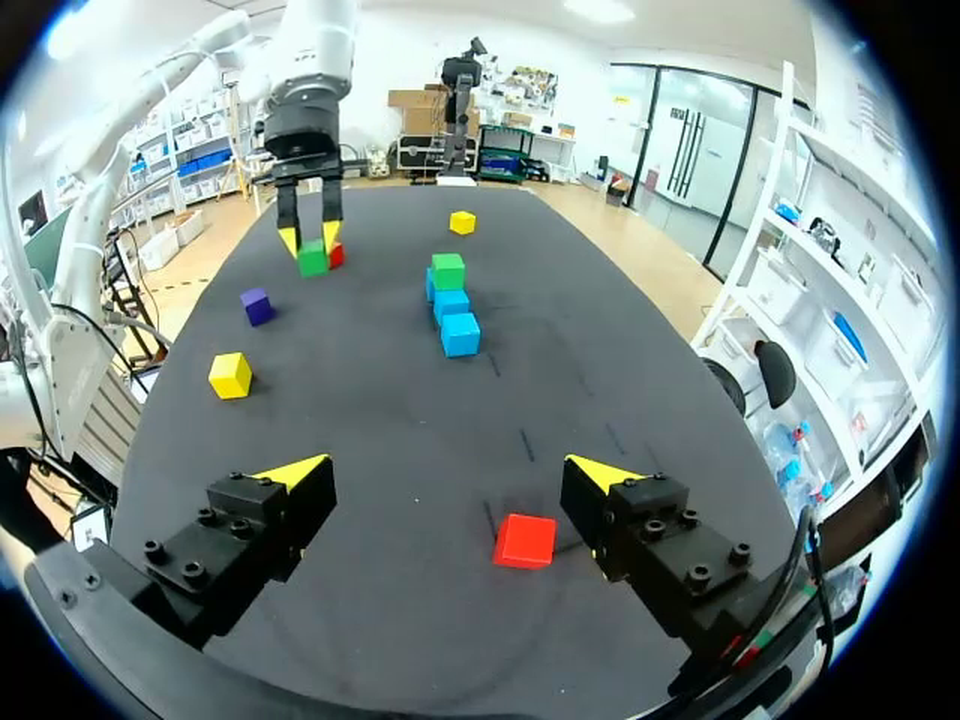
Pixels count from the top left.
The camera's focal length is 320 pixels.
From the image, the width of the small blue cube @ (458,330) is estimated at 36 millimeters.
